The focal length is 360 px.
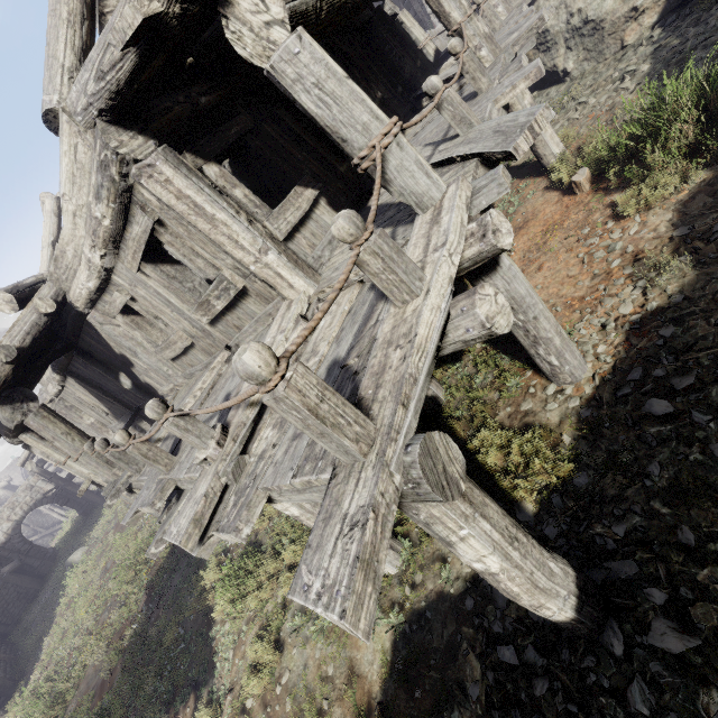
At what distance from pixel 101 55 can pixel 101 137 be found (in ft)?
2.46

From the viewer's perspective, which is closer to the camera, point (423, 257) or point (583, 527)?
point (423, 257)

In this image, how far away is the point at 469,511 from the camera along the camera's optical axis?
6.89 feet

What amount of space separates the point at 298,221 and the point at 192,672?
7864mm

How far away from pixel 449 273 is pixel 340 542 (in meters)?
1.76

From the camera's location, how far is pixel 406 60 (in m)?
9.29

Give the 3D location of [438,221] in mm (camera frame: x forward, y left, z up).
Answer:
(2873, -633, 1100)

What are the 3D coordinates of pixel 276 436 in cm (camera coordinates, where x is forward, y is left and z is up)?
(315, 72, -68)

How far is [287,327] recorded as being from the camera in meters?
4.11

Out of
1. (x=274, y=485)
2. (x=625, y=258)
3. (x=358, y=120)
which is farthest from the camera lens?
(x=625, y=258)

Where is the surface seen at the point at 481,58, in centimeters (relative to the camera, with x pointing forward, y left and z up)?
(577, -198, 483)

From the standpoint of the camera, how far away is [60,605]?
16.5 m

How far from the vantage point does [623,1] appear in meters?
6.88

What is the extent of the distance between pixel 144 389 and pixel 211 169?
700cm

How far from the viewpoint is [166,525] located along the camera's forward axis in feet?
14.0

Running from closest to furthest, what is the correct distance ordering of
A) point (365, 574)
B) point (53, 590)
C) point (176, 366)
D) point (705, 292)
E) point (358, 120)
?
point (365, 574) < point (358, 120) < point (705, 292) < point (176, 366) < point (53, 590)

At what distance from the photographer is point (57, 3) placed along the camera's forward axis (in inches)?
159

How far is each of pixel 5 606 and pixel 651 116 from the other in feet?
119

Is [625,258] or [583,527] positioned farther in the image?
[625,258]

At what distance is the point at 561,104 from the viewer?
794 cm

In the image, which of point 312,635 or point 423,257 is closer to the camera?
point 423,257

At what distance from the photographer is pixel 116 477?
6660mm

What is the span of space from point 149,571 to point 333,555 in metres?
12.6
